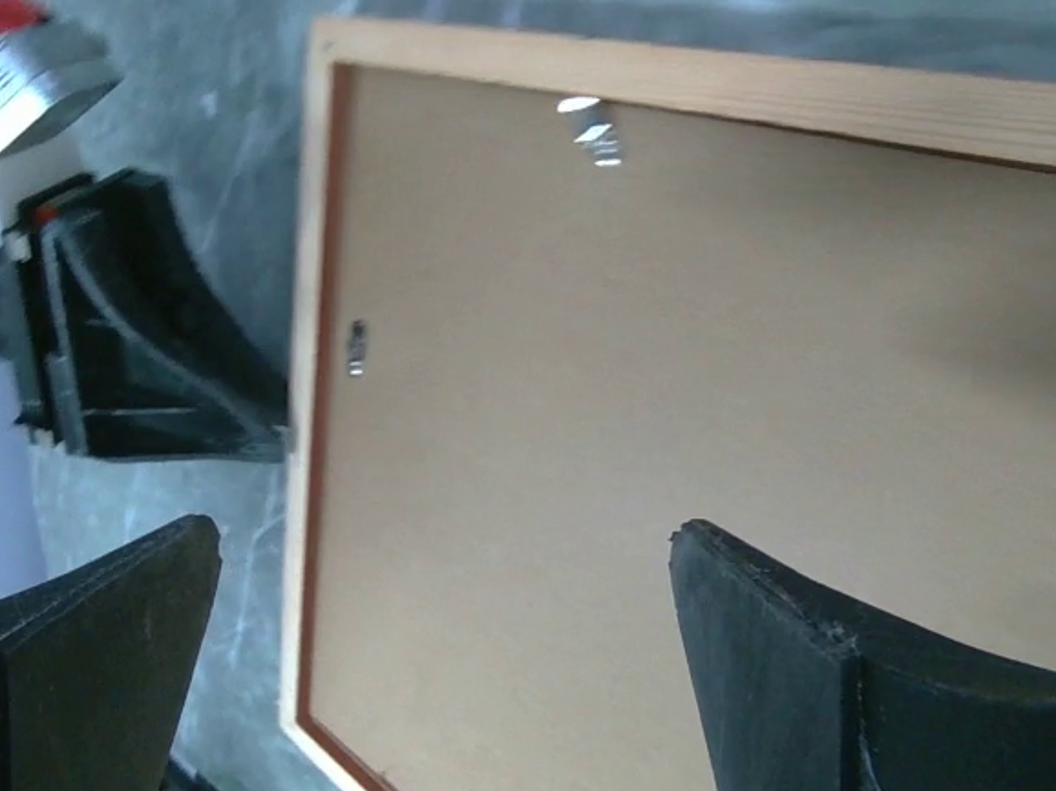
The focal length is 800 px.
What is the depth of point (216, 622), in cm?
48.2
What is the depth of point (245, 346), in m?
0.349
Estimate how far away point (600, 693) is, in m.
0.278
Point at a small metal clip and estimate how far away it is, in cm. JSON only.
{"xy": [581, 108], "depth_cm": 23.1}
